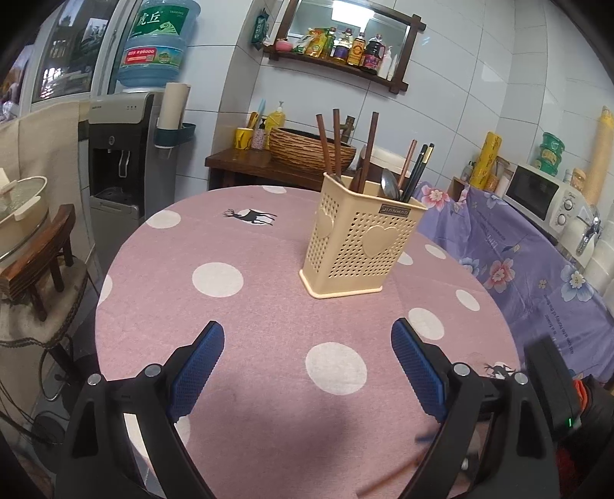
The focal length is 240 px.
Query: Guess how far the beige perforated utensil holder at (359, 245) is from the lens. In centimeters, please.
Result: 28 centimeters, roughly.
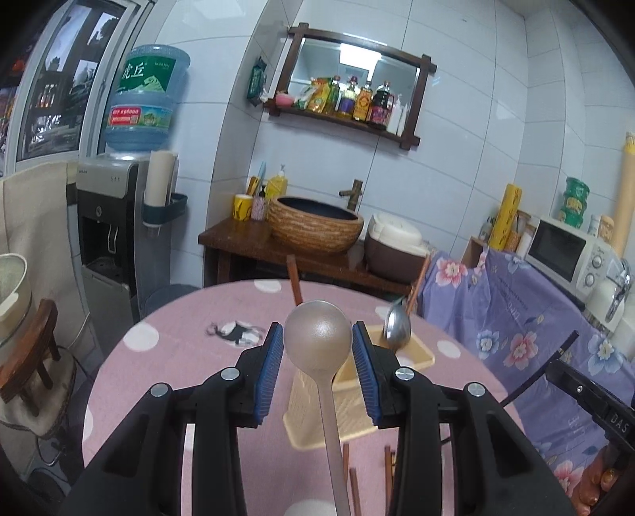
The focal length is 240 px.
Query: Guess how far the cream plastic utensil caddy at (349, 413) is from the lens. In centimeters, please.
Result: 22 centimeters, roughly.
